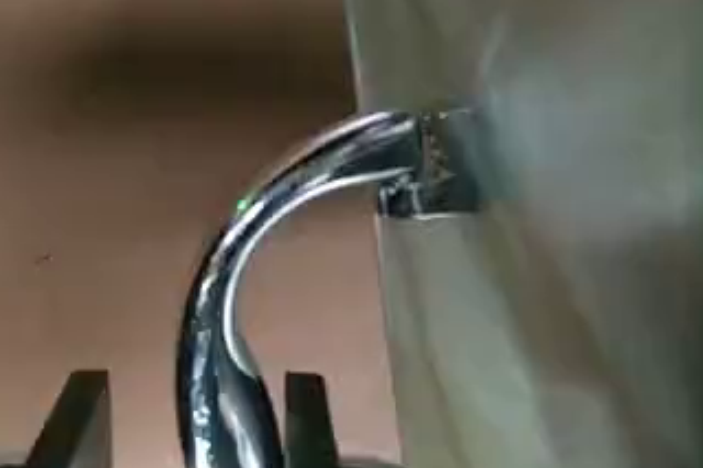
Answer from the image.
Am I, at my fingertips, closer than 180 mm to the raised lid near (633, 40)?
Yes
